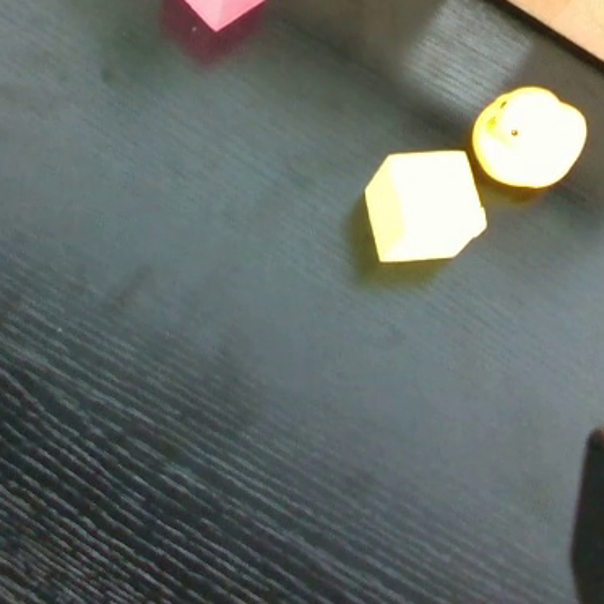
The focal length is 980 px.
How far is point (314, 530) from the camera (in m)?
0.384
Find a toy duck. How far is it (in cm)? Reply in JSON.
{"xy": [530, 137], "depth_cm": 44.4}
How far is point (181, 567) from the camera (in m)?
0.367
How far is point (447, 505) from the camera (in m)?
0.400
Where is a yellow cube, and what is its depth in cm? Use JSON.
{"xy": [424, 207], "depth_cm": 41.0}
